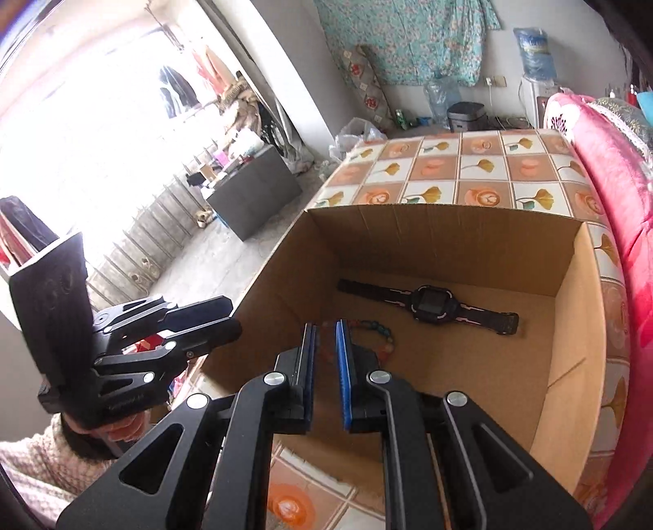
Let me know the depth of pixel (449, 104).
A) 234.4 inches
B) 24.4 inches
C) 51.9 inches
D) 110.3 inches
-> C
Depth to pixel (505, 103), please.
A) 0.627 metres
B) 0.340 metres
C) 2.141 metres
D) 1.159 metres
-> D
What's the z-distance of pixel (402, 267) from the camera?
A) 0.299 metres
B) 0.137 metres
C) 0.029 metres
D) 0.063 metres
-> A
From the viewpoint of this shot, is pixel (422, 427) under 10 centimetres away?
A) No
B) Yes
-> B
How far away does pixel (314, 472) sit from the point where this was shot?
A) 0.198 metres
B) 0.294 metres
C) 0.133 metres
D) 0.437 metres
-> A
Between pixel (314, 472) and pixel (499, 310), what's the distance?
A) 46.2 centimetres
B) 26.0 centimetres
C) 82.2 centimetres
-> B
